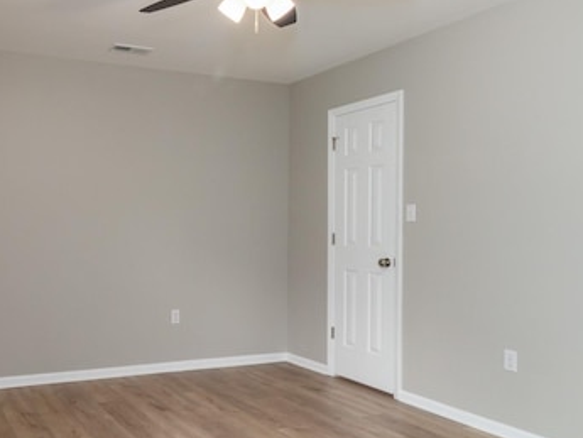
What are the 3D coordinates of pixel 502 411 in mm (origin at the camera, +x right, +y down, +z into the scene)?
(1193, 1111, 3651)

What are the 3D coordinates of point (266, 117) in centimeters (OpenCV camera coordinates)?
(-25, -91, 551)

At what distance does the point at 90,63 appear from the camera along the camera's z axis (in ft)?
15.2

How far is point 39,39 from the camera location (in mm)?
4045

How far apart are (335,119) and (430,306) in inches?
68.5

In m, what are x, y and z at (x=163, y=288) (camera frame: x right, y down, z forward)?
(-1.07, 0.58, 4.93)

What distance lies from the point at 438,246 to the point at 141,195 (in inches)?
91.6

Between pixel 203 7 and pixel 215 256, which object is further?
pixel 215 256

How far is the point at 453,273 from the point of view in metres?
3.98

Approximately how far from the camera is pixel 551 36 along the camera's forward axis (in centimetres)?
347

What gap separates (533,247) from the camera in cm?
354

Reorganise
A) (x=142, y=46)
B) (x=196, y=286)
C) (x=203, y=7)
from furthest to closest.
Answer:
(x=196, y=286) → (x=142, y=46) → (x=203, y=7)

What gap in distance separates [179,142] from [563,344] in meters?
3.17

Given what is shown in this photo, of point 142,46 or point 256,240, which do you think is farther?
point 256,240

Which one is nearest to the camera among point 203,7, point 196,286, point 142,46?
point 203,7

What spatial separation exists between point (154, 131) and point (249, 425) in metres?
2.52

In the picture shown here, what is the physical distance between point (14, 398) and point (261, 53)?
3066 millimetres

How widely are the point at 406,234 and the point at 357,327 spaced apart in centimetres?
89

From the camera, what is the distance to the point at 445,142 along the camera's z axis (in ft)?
13.3

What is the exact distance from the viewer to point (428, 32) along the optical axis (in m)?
4.17

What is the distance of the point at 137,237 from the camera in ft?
15.8

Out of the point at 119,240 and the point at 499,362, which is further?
the point at 119,240

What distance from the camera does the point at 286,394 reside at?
437cm
